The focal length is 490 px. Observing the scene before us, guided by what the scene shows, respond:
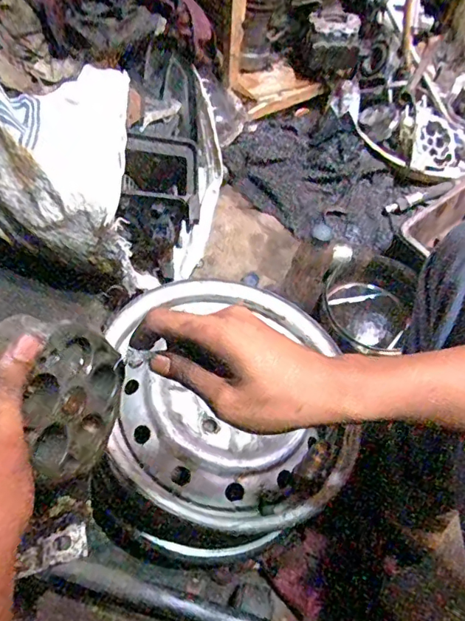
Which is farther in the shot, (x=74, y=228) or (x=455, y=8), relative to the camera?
(x=455, y=8)

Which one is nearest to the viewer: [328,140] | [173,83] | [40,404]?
[40,404]

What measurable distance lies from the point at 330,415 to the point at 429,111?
0.931m

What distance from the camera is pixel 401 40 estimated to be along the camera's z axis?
1044 mm

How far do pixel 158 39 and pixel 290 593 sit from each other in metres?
0.846

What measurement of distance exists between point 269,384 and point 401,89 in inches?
36.74

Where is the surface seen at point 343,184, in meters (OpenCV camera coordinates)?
(0.230, -0.260, 1.005)

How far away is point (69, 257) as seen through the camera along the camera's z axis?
0.784 m

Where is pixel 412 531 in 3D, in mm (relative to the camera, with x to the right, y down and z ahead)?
(218, 267, 588)

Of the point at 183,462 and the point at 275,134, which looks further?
the point at 275,134

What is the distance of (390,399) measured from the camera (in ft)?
1.039

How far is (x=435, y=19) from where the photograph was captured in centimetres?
108.4

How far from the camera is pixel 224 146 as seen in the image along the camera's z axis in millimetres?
1035

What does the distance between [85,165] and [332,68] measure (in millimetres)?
648

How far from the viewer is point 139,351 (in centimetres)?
33.4

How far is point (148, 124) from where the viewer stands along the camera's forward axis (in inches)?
31.38

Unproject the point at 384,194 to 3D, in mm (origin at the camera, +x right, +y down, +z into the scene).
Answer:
(316, -241, 1014)

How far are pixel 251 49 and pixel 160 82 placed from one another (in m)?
0.363

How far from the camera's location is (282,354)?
319 mm

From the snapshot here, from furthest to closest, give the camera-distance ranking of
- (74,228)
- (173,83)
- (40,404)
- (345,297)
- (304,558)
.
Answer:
(345,297) > (173,83) > (74,228) > (304,558) > (40,404)

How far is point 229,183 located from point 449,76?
620mm

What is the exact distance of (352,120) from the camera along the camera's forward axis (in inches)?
42.71

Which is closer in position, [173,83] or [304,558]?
[304,558]
